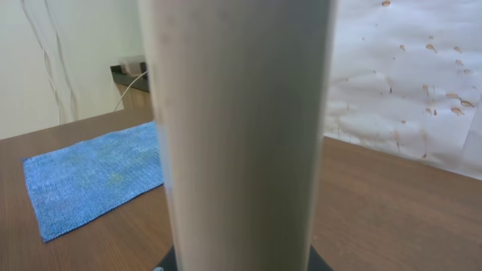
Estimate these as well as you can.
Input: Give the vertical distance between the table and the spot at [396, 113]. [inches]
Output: 2.8 in
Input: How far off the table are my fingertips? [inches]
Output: 6.0 in
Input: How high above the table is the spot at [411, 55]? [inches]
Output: 6.4 in
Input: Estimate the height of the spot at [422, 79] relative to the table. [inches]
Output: 5.1 in
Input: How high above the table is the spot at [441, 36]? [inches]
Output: 7.4 in
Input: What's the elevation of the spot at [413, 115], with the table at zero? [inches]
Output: 2.9 in
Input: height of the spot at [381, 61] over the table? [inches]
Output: 6.0 in
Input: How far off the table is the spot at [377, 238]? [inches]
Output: 0.0 in
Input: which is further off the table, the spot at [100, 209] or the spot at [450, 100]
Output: the spot at [450, 100]
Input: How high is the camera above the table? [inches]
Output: 8.7 in
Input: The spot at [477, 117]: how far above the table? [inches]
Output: 3.4 in
